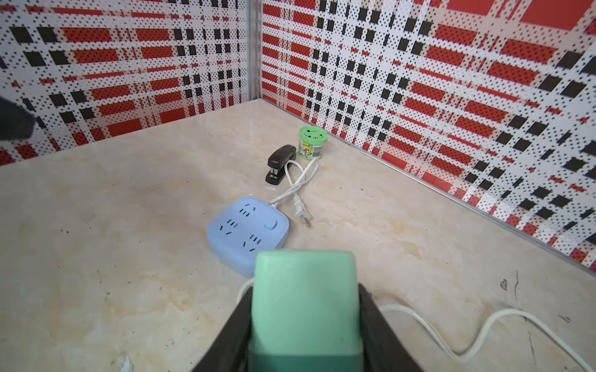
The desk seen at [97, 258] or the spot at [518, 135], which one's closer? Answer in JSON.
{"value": "desk seen at [97, 258]"}
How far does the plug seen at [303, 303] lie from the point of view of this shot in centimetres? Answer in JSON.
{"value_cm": 7.5}
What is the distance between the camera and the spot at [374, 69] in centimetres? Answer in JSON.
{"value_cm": 51.5}
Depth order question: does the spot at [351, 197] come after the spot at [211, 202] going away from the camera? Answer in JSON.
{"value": true}
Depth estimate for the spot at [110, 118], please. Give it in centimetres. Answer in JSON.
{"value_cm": 49.1}
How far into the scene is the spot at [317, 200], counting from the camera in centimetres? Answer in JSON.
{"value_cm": 40.7}
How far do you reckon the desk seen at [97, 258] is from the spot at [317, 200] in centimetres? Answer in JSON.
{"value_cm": 33.2}
